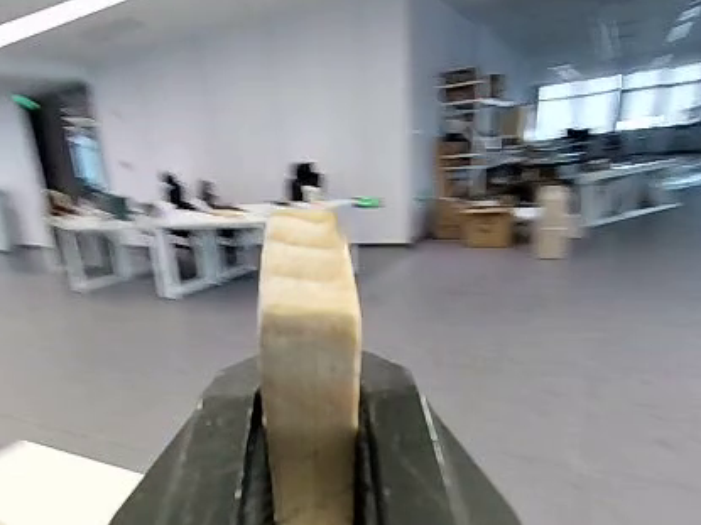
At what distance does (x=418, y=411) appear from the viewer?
72mm

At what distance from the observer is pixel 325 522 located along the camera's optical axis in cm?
7.5

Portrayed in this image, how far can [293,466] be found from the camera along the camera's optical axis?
71mm

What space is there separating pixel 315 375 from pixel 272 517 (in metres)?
0.025

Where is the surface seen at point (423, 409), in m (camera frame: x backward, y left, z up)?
(-0.073, -0.011, -0.021)

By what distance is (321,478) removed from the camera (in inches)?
2.83

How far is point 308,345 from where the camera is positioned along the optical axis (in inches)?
2.60

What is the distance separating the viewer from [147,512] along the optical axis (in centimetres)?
5.7

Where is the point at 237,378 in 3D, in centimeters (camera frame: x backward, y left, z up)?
(-8.2, 1.9, -1.9)

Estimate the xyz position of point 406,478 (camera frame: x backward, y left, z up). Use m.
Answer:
(-0.061, -0.007, -0.027)

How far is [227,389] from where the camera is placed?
0.259 ft

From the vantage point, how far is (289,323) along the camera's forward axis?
0.065m

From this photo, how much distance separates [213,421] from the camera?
2.81 inches
